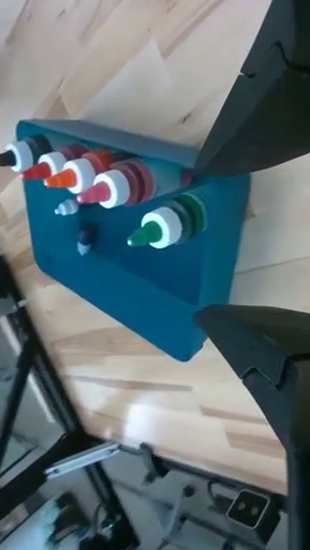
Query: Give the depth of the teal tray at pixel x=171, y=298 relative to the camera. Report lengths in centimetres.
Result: 41.9 centimetres
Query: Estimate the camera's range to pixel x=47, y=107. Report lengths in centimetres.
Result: 44.9 centimetres
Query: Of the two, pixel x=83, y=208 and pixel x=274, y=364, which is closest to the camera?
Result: Pixel x=274, y=364
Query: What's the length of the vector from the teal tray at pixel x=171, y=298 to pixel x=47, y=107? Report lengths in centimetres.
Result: 27.9 centimetres
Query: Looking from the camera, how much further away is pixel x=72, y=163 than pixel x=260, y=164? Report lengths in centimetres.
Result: 20.4 centimetres
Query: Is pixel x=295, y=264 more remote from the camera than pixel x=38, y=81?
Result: Nope
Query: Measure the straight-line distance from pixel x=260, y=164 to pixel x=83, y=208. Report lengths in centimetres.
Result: 40.0 centimetres
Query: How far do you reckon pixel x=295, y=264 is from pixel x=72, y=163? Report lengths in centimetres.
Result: 20.3 centimetres
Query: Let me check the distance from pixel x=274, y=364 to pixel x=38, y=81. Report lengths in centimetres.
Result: 48.0 centimetres
